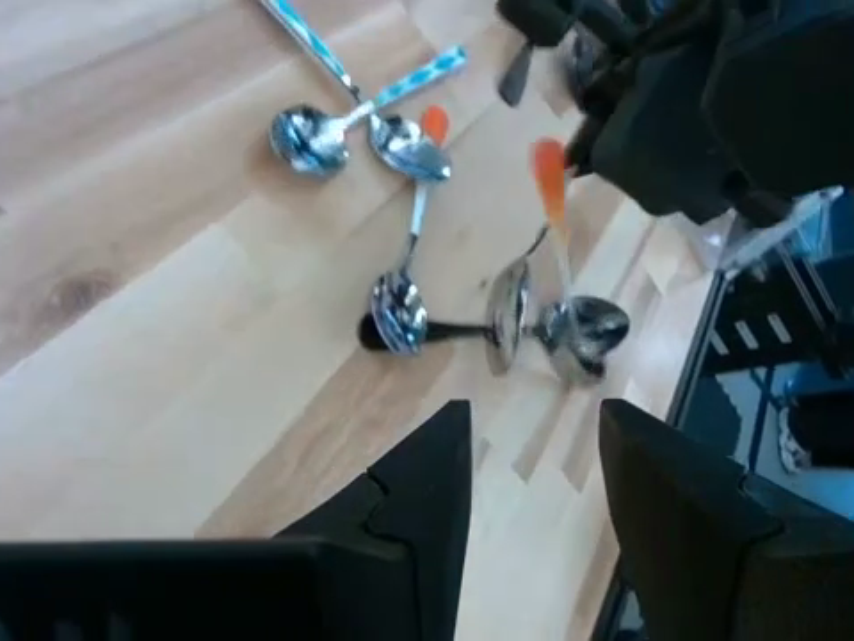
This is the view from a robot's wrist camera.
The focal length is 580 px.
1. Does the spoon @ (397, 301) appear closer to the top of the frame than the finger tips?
Yes.
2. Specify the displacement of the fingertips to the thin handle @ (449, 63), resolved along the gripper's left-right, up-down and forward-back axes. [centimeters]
Left by 3.4 centimeters, up by 8.9 centimeters, forward by 31.6 centimeters.
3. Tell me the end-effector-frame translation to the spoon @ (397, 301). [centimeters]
Left by 5.6 centimeters, down by 3.4 centimeters, forward by 18.8 centimeters.
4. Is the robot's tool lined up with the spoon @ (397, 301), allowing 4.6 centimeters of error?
No.
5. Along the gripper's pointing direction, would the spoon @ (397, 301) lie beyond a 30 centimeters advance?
No.
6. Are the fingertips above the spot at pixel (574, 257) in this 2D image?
No.
